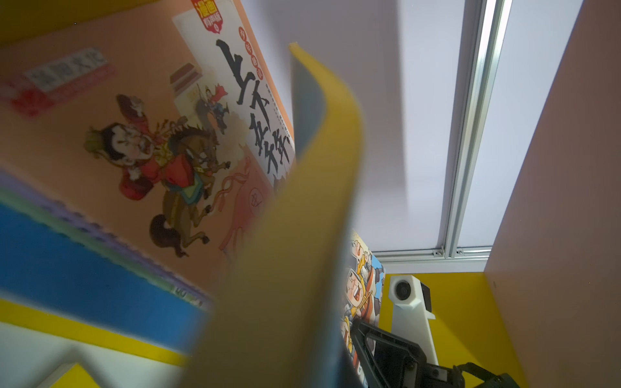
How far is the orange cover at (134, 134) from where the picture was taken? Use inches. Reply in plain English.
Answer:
From the viewpoint of this photo, the orange cover at (134, 134) is 3.4 inches away.
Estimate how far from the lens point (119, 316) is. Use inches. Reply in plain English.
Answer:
Relative to the camera, point (119, 316) sits at a depth of 3.4 inches.
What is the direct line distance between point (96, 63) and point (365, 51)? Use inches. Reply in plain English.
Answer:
Taking depth into account, point (96, 63) and point (365, 51) are 14.0 inches apart.
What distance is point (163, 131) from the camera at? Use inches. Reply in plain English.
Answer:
The z-distance from the camera to point (163, 131) is 3.8 inches.
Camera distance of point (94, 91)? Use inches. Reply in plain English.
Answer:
In this image, the depth of point (94, 91) is roughly 2.9 inches.
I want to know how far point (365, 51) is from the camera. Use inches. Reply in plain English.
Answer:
Seen from the camera, point (365, 51) lies at a depth of 13.6 inches.
